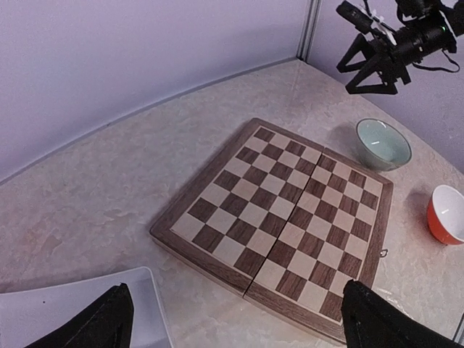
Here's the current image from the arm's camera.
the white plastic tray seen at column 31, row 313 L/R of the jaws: left
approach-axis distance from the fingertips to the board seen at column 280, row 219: 0.213 meters
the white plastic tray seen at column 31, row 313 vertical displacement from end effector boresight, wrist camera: 0.182 meters down
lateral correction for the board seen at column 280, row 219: right
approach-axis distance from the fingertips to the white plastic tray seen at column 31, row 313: 0.066 meters
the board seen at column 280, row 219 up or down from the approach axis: down
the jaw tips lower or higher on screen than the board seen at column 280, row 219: lower
